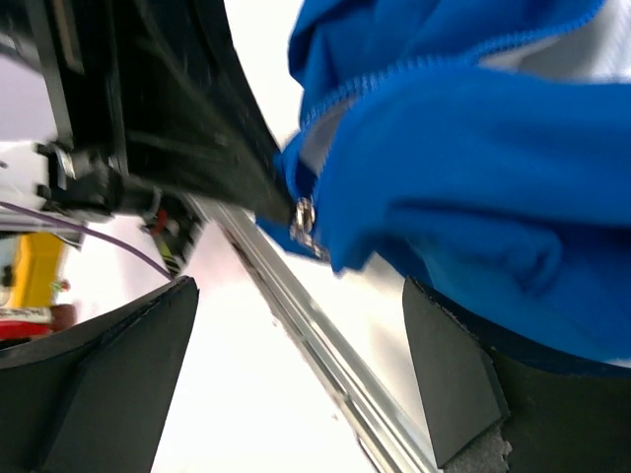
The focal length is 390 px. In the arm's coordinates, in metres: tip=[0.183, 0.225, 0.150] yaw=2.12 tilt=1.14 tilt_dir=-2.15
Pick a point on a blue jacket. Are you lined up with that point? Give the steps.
Blue jacket: at (483, 177)
Spot straight below the gripper: (450, 280)
Offset right in the image ≈ 0.065 m
Offset up in the image ≈ 0.034 m
Image right, in the arm's axes = (cos(yaw), sin(yaw)) = (cos(2.12), sin(2.12)) = (-0.522, 0.853)
Image up, in the arm's axes = (-sin(yaw), cos(yaw)) = (-0.853, -0.522)
Move = offset right × image right + offset up × image up = 0.065 × (-0.522, 0.853) + 0.034 × (-0.853, -0.522) = (-0.063, 0.038) m
Target = tip + move = (0.183, 0.225) + (-0.063, 0.038) = (0.120, 0.263) m
Distance to move = √((-0.063)² + 0.038²) = 0.074 m
Lined up (within 0.02 m)? 0.074 ≥ 0.02, so no
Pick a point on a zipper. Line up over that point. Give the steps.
Zipper: at (308, 207)
Spot straight below the gripper: (450, 280)
Offset right in the image ≈ -0.008 m
Offset up in the image ≈ 0.032 m
Image right, in the arm's axes = (cos(yaw), sin(yaw)) = (cos(2.12), sin(2.12)) = (-0.522, 0.853)
Image up, in the arm's axes = (-sin(yaw), cos(yaw)) = (-0.853, -0.522)
Move = offset right × image right + offset up × image up = -0.008 × (-0.522, 0.853) + 0.032 × (-0.853, -0.522) = (-0.023, -0.024) m
Target = tip + move = (0.183, 0.225) + (-0.023, -0.024) = (0.160, 0.201) m
Distance to move = √((-0.023)² + (-0.024)²) = 0.033 m
Lined up to begin with (within 0.02 m)? 0.033 ≥ 0.02, so no
